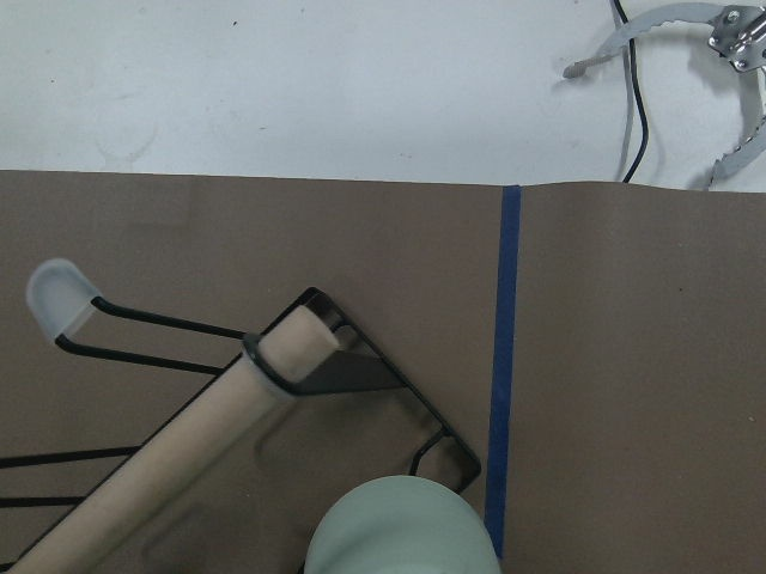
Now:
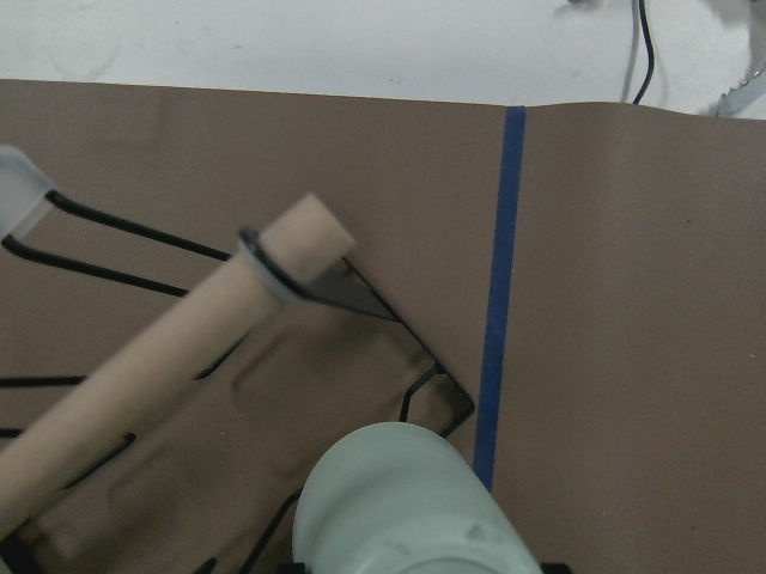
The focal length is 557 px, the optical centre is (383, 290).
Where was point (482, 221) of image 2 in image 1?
[484, 292]
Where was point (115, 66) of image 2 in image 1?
[152, 148]
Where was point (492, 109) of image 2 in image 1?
[489, 189]
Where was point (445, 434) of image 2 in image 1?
[456, 491]
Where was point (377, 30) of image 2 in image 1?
[389, 109]
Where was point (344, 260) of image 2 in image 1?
[354, 331]
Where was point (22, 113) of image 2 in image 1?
[70, 201]
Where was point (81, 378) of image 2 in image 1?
[119, 442]
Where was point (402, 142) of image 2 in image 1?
[409, 221]
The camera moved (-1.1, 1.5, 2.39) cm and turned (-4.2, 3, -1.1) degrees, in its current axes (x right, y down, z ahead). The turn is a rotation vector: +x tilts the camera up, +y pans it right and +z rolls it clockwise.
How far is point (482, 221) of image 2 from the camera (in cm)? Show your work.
Same point in image 1: (484, 292)
Lens distortion: small
Without the rotation = (484, 292) rotated by (4.2, -3, 1.1) degrees = (455, 253)
Shift in y = 253 - 221 = 32 px
Pixels from centre = 253 - 290 = -37 px
Depth = (focal length · move down - pixels from centre · move ahead) / shift = (557 · 1.5 - (-37) · 2.39) / 32 = (835.5 - (-88.43)) / 32 = 923.93 / 32 = 28.9 cm
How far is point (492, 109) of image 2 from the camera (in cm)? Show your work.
Same point in image 1: (489, 189)
Lens distortion: small
Without the rotation = (489, 189) rotated by (4.2, -3, 1.1) degrees = (463, 149)
Shift in y = 149 - 109 = 40 px
Pixels from centre = 149 - 290 = -141 px
Depth = (focal length · move down - pixels from centre · move ahead) / shift = (557 · 1.5 - (-141) · 2.39) / 40 = (835.5 - (-336.99)) / 40 = 1172.49 / 40 = 29.3 cm
